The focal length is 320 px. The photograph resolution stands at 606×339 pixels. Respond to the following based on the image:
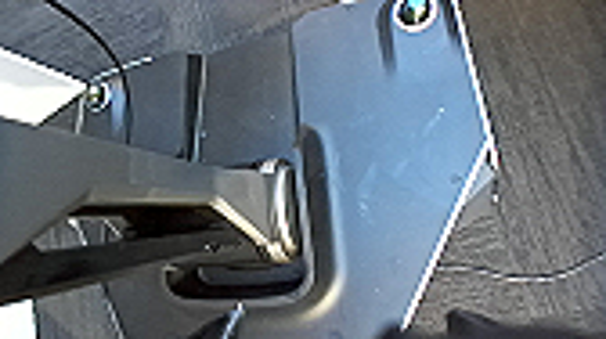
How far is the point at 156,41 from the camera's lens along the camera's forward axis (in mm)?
904

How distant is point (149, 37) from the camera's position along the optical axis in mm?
913
